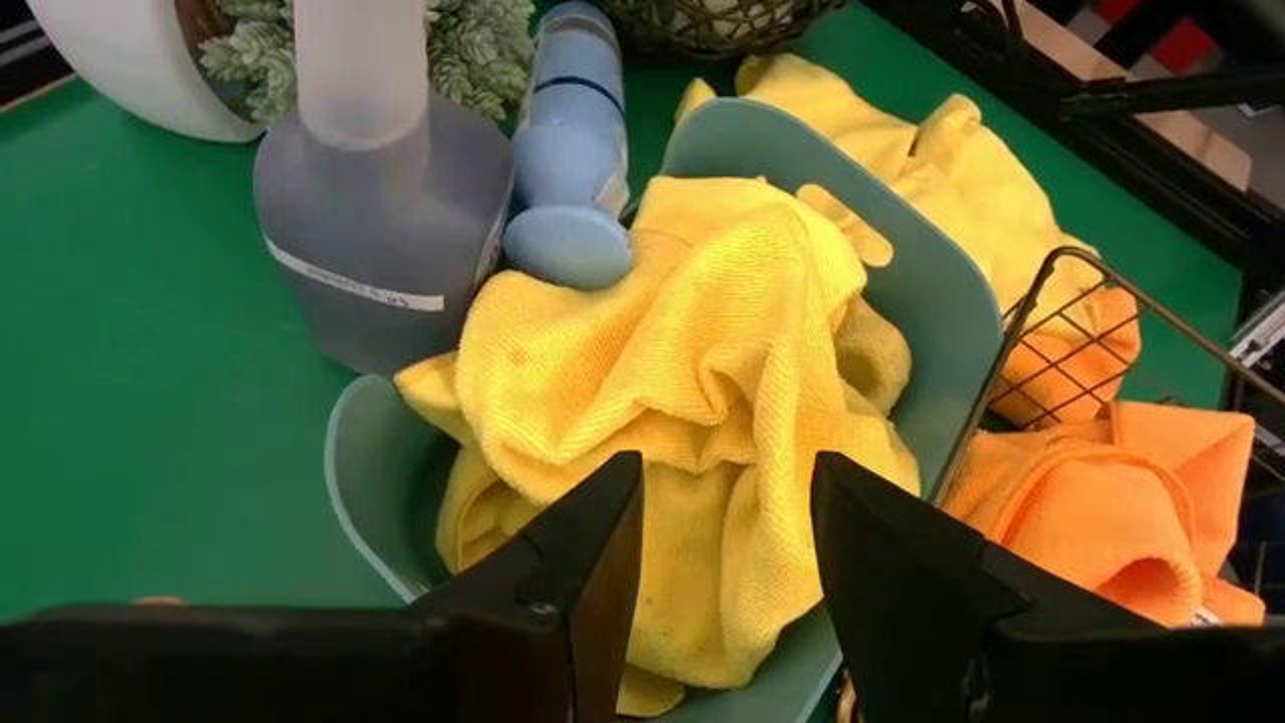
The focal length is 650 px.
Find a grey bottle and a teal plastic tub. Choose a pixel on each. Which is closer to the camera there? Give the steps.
Grey bottle: pixel (382, 163), depth: about 21.1 cm
Teal plastic tub: pixel (737, 139), depth: about 32.5 cm
Depths: 21.1 < 32.5
Closer to the camera: grey bottle
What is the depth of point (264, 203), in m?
0.239
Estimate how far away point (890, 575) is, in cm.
7.3
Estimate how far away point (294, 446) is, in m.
0.318
